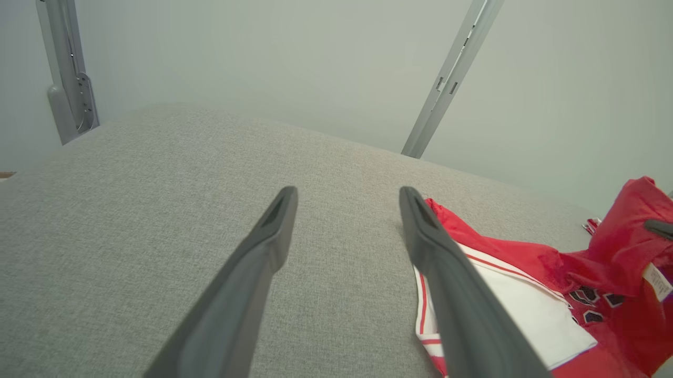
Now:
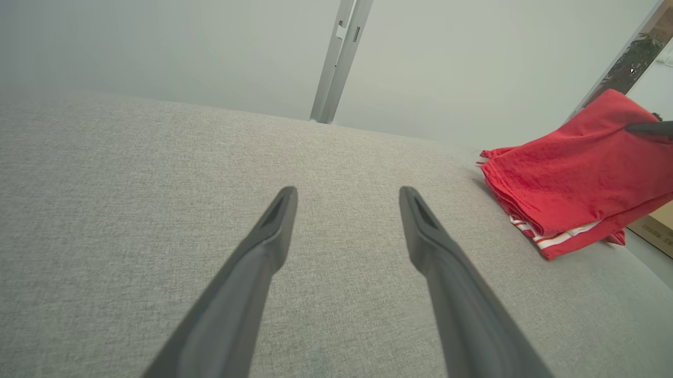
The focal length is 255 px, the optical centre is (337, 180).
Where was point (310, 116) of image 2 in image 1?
[401, 151]
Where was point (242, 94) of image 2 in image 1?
[350, 128]
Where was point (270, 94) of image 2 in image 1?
[372, 129]
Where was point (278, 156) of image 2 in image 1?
[393, 178]
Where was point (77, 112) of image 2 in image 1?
[270, 132]
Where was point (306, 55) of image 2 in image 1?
[407, 102]
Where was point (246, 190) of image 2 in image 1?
[376, 196]
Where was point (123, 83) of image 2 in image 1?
[269, 111]
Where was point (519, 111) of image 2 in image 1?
[619, 170]
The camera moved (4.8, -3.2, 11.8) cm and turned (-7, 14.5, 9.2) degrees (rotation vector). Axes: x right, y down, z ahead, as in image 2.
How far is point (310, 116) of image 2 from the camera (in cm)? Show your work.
In image 1: (401, 151)
Lens distortion: small
Corrected for the turn = (401, 151) rotated by (7, -14.5, -9.2) degrees = (328, 115)
Parallax in x = 328 - 310 = 18 px
Pixels from centre = 328 - 337 = -9 px
Depth = (focal length * move right - pixels from centre * move ahead) / parallax = (255 * 4.8 - (-9) * 11.8) / 18 = (1224 - (-106.2)) / 18 = 1330.2 / 18 = 73.9 cm
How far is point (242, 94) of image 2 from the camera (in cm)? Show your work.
In image 1: (350, 128)
Lens distortion: small
Corrected for the turn = (350, 128) rotated by (7, -14.5, -9.2) degrees = (273, 97)
Parallax in x = 273 - 242 = 31 px
Pixels from centre = 273 - 337 = -64 px
Depth = (focal length * move right - pixels from centre * move ahead) / parallax = (255 * 4.8 - (-64) * 11.8) / 31 = (1224 - (-755.2)) / 31 = 1979.2 / 31 = 63.8 cm
